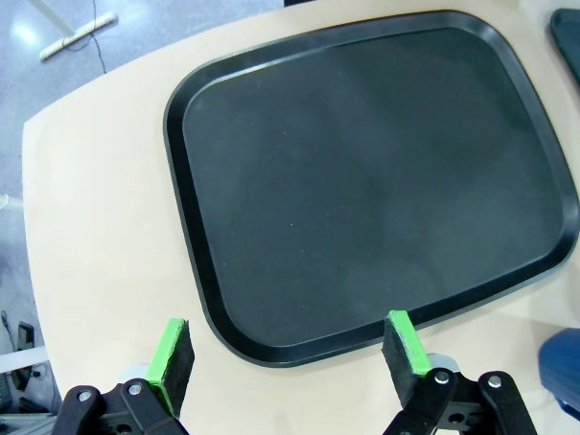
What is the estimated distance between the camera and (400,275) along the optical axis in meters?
0.259

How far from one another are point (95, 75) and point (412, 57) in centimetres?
157.6

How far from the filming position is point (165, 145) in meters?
0.279

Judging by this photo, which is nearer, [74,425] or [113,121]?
[74,425]

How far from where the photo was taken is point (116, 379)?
26.9 centimetres

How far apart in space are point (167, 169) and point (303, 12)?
0.203 metres

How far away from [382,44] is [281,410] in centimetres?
33.6

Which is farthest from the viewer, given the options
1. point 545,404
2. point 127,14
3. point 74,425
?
point 127,14

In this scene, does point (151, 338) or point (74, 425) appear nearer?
point (74, 425)

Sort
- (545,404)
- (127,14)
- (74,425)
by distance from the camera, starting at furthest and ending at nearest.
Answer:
(127,14)
(545,404)
(74,425)

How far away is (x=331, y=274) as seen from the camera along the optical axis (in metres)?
0.264

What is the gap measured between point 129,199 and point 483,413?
0.303 m

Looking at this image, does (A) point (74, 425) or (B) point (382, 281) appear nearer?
(A) point (74, 425)

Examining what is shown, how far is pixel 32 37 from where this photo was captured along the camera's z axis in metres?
1.483

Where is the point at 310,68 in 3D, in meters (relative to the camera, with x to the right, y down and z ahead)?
(0.018, -0.134, 0.292)

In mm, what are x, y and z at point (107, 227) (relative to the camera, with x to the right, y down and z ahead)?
(-168, 8, 290)

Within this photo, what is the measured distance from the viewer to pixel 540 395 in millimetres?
232

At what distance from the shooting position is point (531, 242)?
0.252m

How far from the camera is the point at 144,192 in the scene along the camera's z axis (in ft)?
0.957

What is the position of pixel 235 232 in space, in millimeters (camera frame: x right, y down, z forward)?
(-44, 12, 275)

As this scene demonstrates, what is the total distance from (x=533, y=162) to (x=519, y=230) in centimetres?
6.8

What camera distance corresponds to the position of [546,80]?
27.5cm

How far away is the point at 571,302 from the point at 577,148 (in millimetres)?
155
